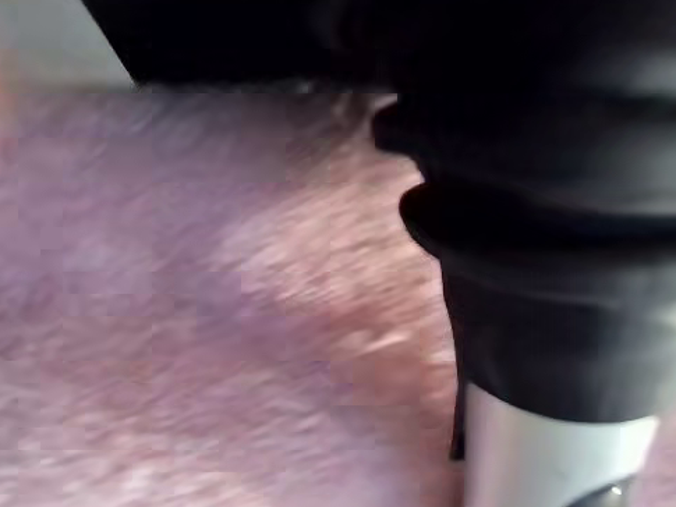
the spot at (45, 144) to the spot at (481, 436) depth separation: 21 mm.
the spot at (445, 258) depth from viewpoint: 63 mm.
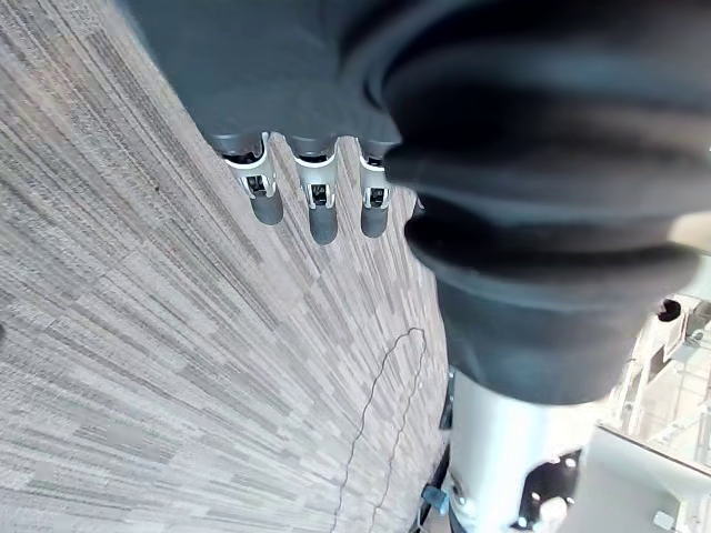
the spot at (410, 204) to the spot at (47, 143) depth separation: 953 mm.
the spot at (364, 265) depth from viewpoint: 1290 mm.
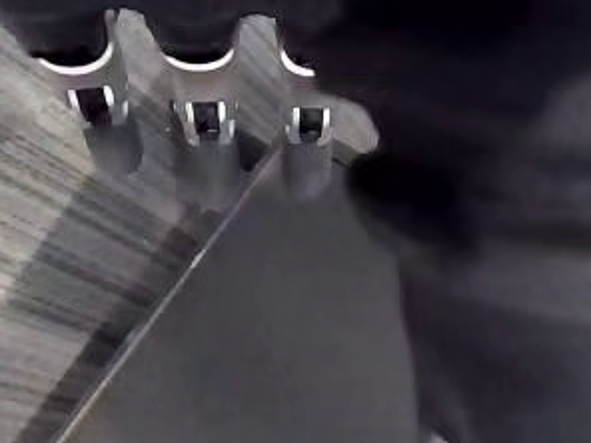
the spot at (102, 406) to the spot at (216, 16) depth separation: 453 mm.
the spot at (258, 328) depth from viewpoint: 467 mm.
